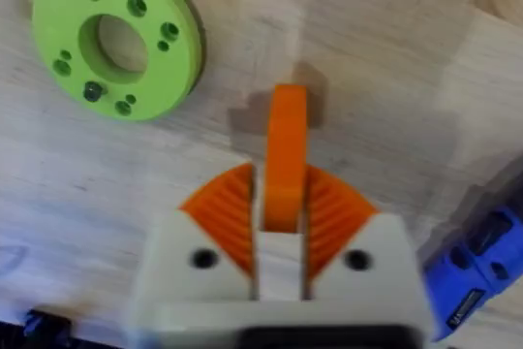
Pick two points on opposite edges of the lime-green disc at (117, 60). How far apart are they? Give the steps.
Actual size ~ 8.9 cm
Endpoints: (44, 60), (199, 60)
Size in pixels = 199 - 44 = 155 px
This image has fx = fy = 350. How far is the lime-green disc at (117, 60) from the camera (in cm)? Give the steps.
Depth = focal length * actual size / size in pixels = 350 * 8.9 / 155 = 20.1 cm
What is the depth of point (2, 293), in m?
0.370
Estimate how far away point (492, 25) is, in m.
0.200
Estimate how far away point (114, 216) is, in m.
0.299
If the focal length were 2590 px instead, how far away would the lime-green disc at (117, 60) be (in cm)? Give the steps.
Depth = focal length * actual size / size in pixels = 2590 * 8.9 / 155 = 148.7 cm
